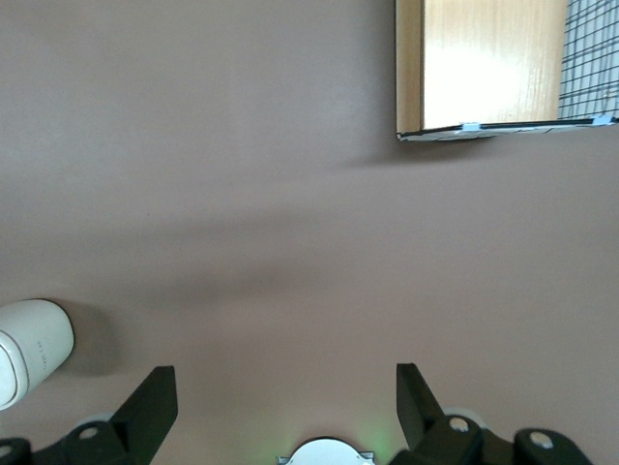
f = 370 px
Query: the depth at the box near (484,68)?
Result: 416 mm
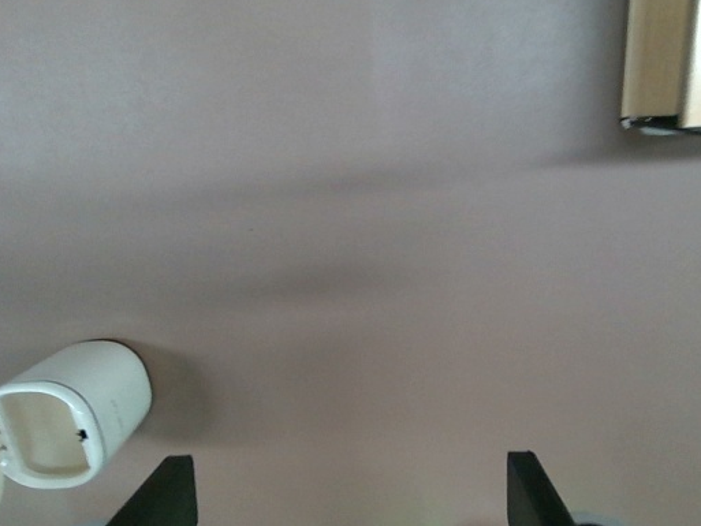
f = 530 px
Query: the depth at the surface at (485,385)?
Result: 642 mm
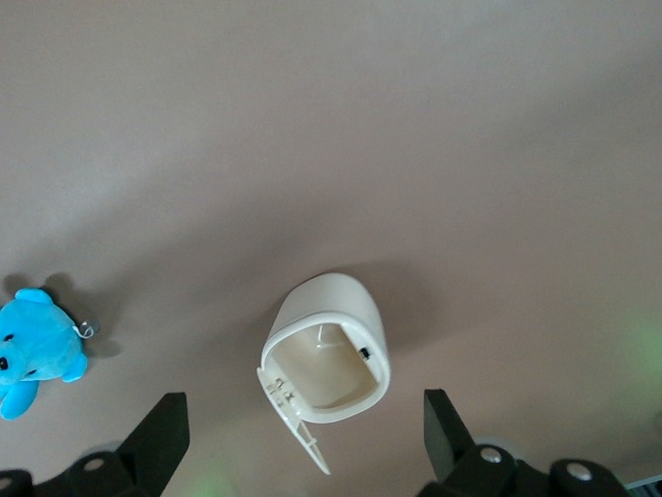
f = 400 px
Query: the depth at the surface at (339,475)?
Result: 676 mm
